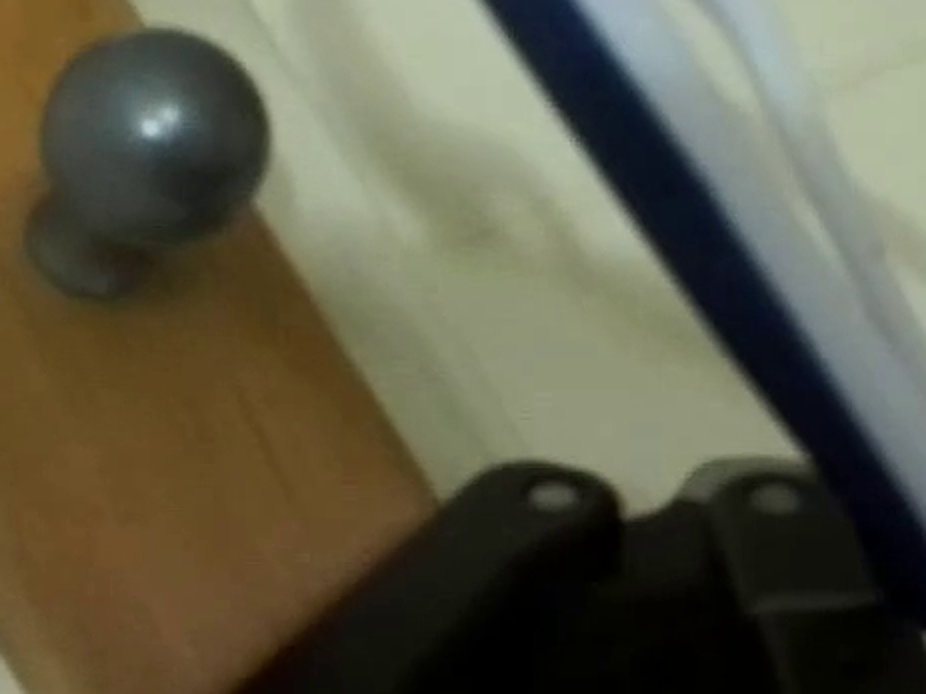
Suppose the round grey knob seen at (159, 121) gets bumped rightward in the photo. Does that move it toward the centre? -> Yes
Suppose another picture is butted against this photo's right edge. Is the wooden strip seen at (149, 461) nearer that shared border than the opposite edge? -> No
